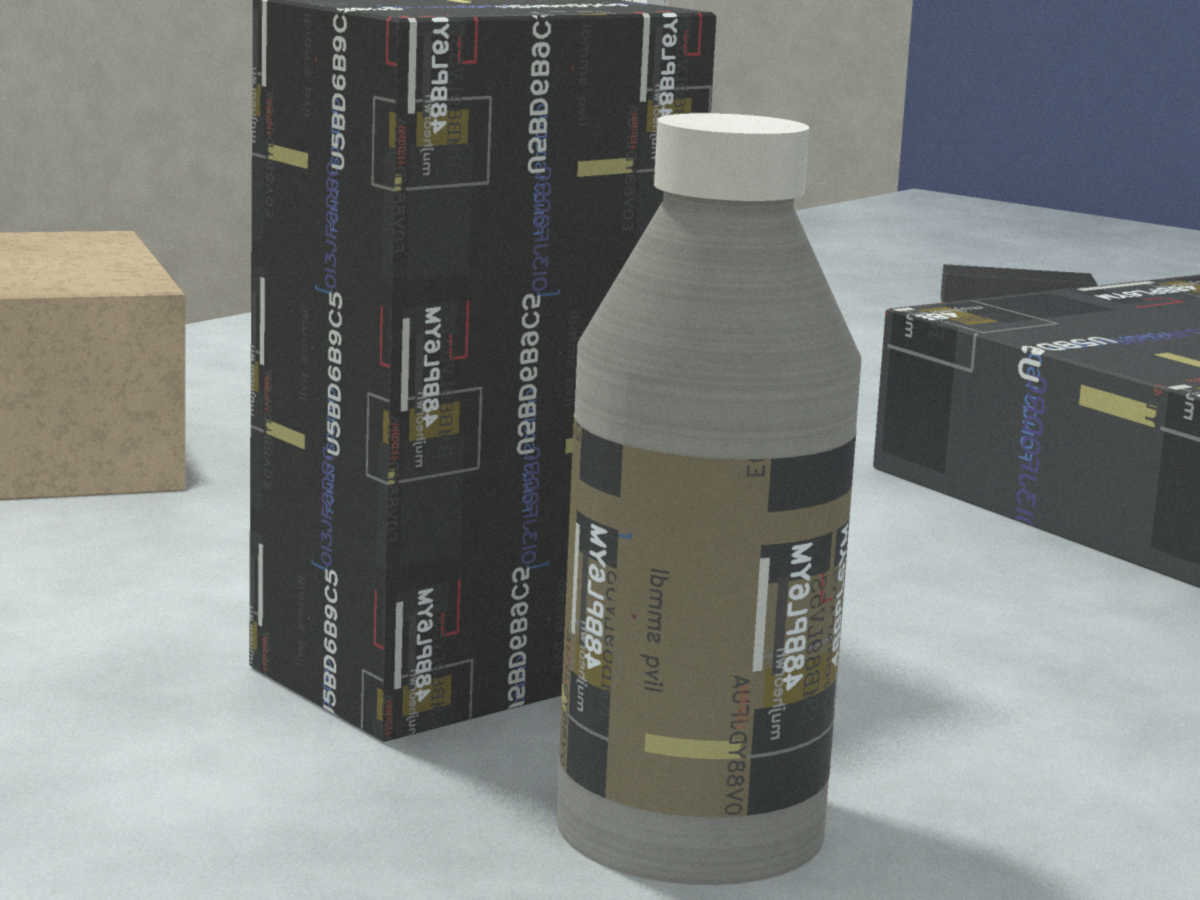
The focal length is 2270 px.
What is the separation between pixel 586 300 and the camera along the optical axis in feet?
1.751

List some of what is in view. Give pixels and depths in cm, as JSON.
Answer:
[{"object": "bottle", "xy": [709, 525], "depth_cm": 44.2}]

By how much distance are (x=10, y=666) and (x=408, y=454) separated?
12.6 centimetres

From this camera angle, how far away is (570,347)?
1.751 ft

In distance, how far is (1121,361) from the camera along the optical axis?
697 mm

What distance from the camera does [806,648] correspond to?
1.499ft

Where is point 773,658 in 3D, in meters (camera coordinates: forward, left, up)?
(0.452, -0.034, -0.041)

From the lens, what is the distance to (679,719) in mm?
453

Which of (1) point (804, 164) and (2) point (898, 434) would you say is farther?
(2) point (898, 434)

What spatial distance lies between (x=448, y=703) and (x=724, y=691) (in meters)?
0.104

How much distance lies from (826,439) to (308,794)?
0.465 ft

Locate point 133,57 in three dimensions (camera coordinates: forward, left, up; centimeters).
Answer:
(466.6, 95.7, 80.5)

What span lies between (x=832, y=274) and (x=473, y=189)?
0.630 m

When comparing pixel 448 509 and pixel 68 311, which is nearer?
pixel 448 509

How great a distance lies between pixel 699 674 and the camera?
450 mm

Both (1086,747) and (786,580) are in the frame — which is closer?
(786,580)

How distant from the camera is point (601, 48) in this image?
1.703 feet

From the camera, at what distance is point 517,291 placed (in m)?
0.520
